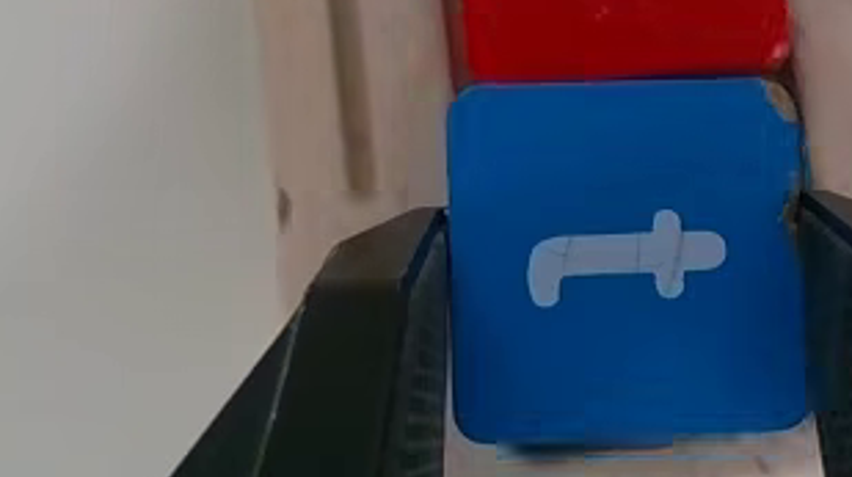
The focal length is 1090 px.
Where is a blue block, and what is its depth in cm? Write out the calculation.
Pixel: (654, 326)
Edges: (623, 84), (631, 442)
Apparent span = √((631 − 623)² + (442 − 84)²) = 358 px
Real span ≈ 3.1 cm
Depth = focal length × real span / apparent span = 1090 × 3.1 / 358 = 9.4 cm
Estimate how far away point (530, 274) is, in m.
0.09
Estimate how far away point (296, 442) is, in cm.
6.5
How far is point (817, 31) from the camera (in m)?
0.11
